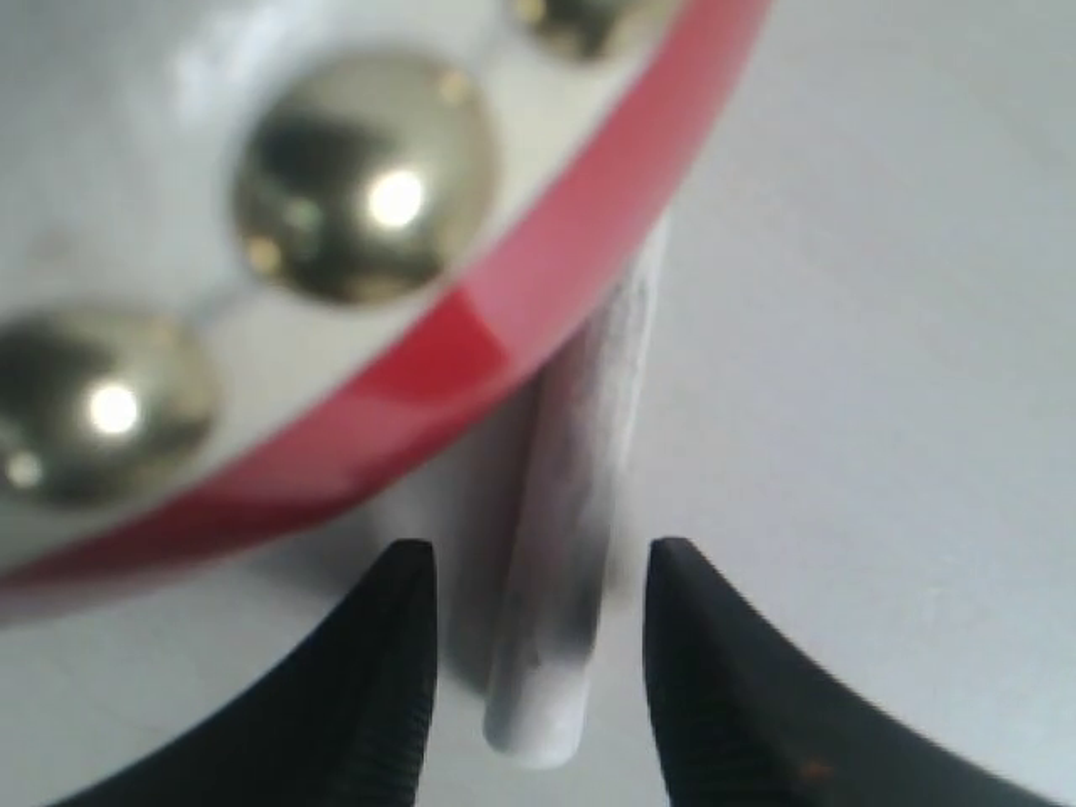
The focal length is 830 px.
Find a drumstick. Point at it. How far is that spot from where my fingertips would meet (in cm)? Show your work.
Where the fingertips would meet: at (545, 603), depth ≈ 12.0 cm
Drumstick: at (540, 681), depth ≈ 12.3 cm
Forward = object depth - fingertip depth = 12.3 - 12.0 = 0.3 cm
Right of the fingertips ≈ -0.1 cm
Down from the fingertips ≈ 1.2 cm
Distance = √(forward² + right² + down²) = √(0.3² + (-0.1)² + 1.2²) = 1.2 cm
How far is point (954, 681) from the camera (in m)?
0.138
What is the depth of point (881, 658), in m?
0.137
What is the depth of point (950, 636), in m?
0.137
